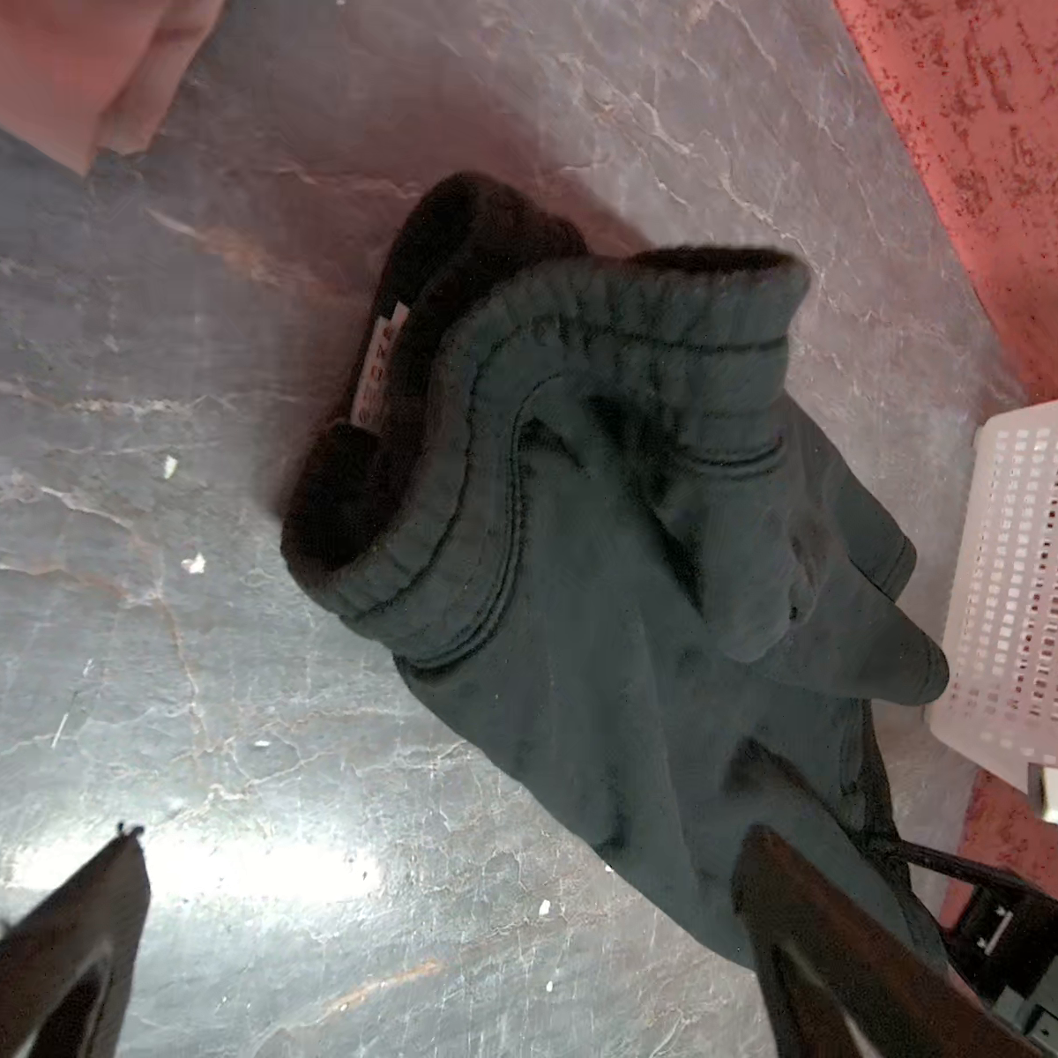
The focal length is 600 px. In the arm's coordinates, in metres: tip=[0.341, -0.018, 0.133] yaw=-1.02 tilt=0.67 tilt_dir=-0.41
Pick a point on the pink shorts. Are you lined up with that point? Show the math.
Pink shorts: at (79, 64)
Where the gripper would land, going straight down: (232, 654)
Error right in the picture ≈ -0.037 m
Error up in the picture ≈ 0.142 m
Picture right, in the arm's axes = (cos(yaw), sin(yaw)) = (cos(-1.02), sin(-1.02)) = (0.523, -0.852)
Picture up, in the arm's axes = (-sin(yaw), cos(yaw)) = (0.852, 0.523)
Move = error right × picture right + error up × picture up = -0.037 × (0.523, -0.852) + 0.142 × (0.852, 0.523) = (0.102, 0.106) m
New position = tip + move = (0.341, -0.018) + (0.102, 0.106) = (0.443, 0.088) m
Length of the move = √(0.102² + 0.106²) = 0.147 m
Lined up (within 0.02 m)? 0.147 ≥ 0.02, so no
